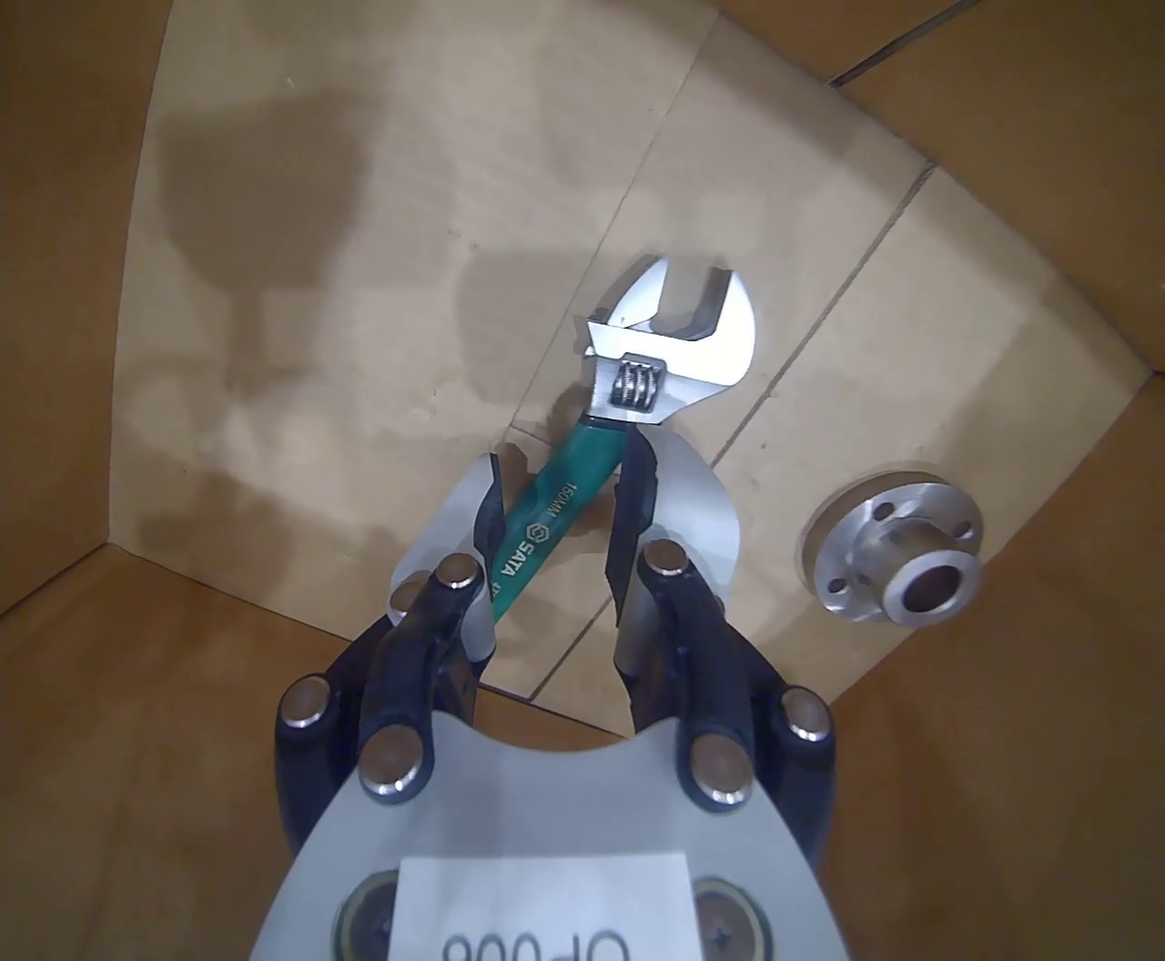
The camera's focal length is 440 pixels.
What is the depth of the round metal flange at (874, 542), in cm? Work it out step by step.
Physical size ≈ 4.8 cm
Opposite edges: (802, 533), (978, 557)
Size in the image = √((978 − 802)² + (557 − 533)²) = 178 px
Depth = focal length × physical size / size in the image = 440 × 4.8 / 178 = 11.9 cm
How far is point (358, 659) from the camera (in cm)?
7.7
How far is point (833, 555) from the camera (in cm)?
13.2
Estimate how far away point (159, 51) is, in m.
0.090
